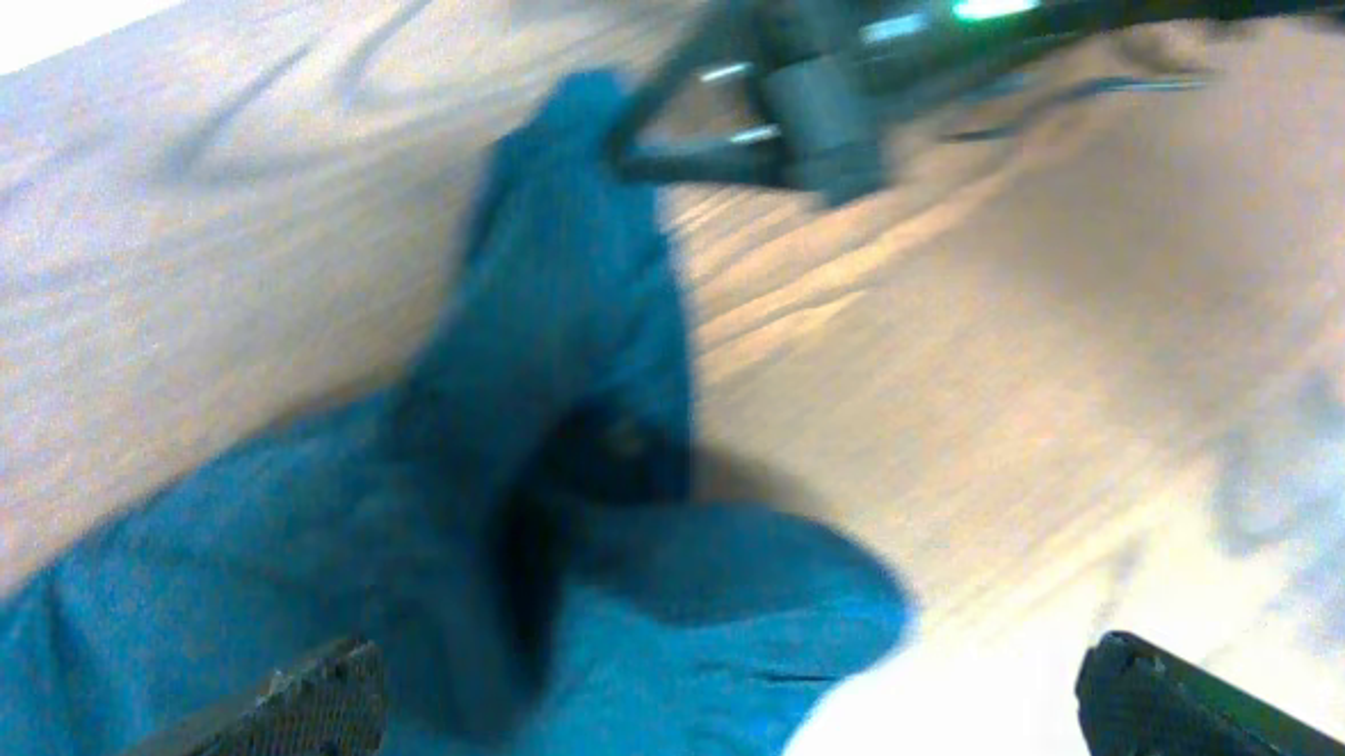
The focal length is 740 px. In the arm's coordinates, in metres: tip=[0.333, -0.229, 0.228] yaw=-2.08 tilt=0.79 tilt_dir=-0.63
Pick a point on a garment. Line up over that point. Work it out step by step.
Garment: pixel (622, 626)
Spot straight below the gripper: (664, 667)
Error right in the picture ≈ -0.019 m
Error up in the picture ≈ 0.016 m
Picture right, in the arm's axes = (cos(yaw), sin(yaw)) = (cos(-2.08), sin(-2.08)) = (-0.487, -0.873)
Picture up, in the arm's axes = (-sin(yaw), cos(yaw)) = (0.873, -0.487)
Move = error right * picture right + error up * picture up = -0.019 * (-0.487, -0.873) + 0.016 * (0.873, -0.487) = (0.023, 0.009) m
Goal = tip + move = (0.333, -0.229) + (0.023, 0.009) = (0.356, -0.220) m
Length of the move = sqrt(0.023^2 + 0.009^2) = 0.025 m
Lined up already (within 0.02 m)? 0.025 >= 0.02, so no
